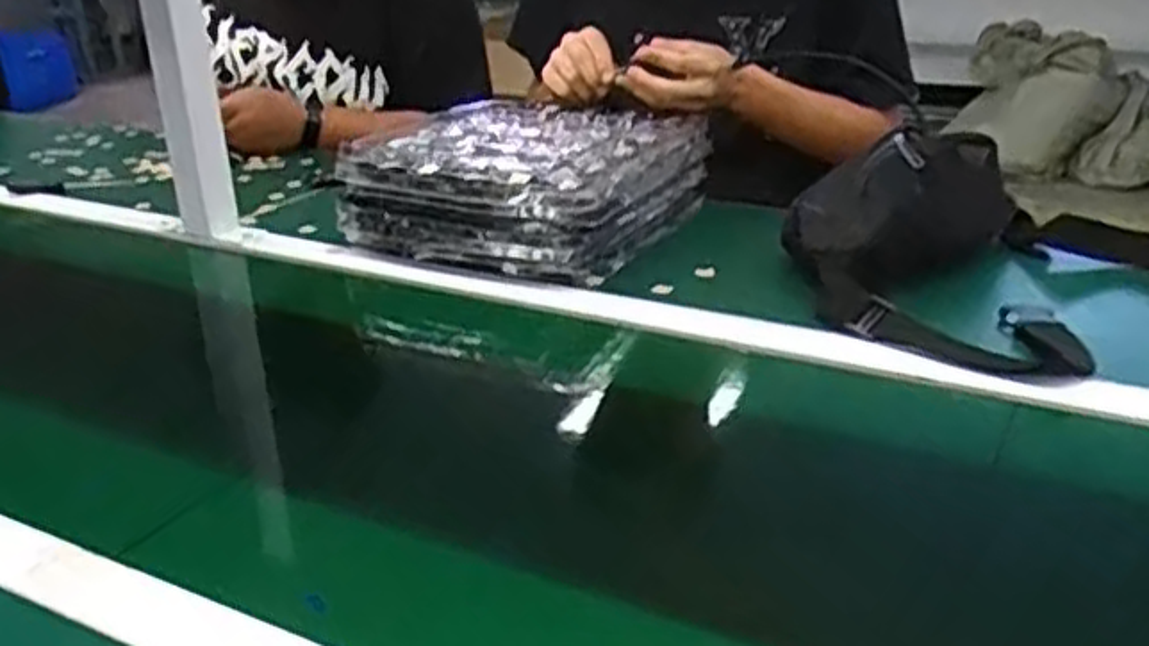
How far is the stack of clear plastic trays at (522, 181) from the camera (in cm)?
106.4
